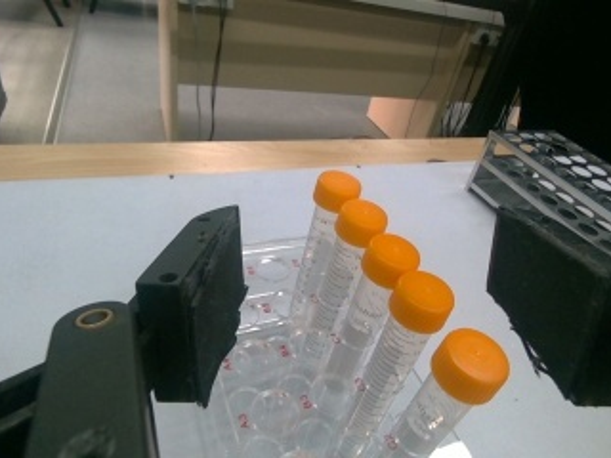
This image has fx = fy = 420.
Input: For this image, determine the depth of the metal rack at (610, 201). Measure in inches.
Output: 13.4 inches.
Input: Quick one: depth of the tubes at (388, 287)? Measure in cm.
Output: 15.3 centimeters.
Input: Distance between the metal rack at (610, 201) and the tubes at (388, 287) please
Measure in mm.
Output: 300 millimeters.
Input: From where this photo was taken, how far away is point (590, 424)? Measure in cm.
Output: 24.9 centimeters.
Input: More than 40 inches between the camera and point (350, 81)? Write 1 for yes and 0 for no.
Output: 1
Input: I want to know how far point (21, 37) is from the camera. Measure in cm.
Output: 254.5 centimeters.
